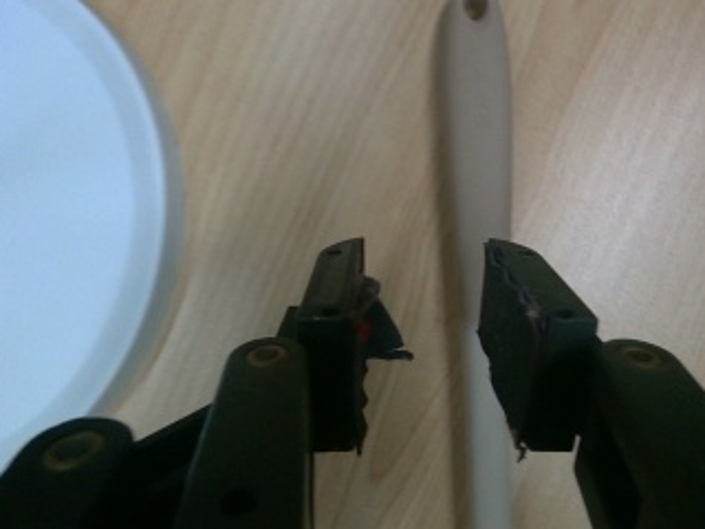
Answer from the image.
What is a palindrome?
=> A palindrome is a word or phrase that reads the same forwards and backwards.
is the camera less than 9 cm away from the surface at (192, 336)
Return a boolean.
=> False
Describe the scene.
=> Two black gripper jaws are open above a light wooden surface. A long, pale grey handle with a hole near its end runs along the surface beneath the jaws. Part of a round white dish is visible on the left.
Quick one: depth of the point at (476, 166)?
=> Depth: 15.5 cm.
how far away is the surface at (679, 29) from the camera in this shot
=> Looks like 16.3 cm.
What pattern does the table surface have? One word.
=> Woodgrain
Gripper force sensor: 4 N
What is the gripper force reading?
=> 4 N
